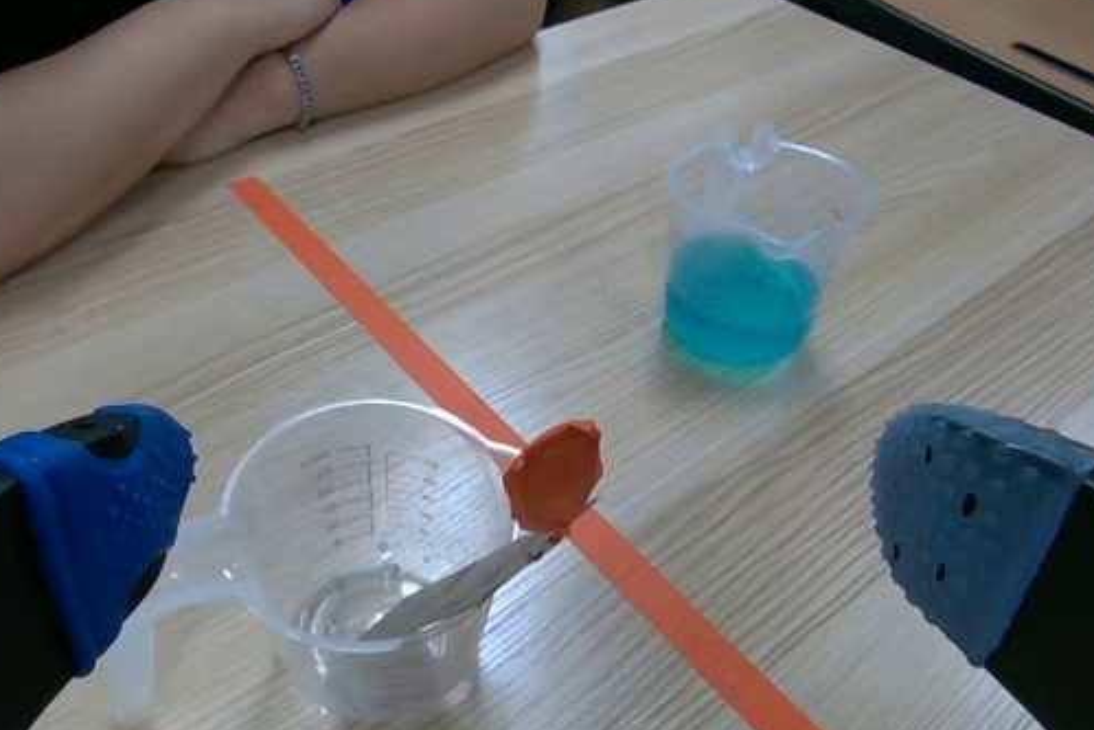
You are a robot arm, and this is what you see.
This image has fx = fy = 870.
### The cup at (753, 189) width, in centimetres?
around 8.5 centimetres

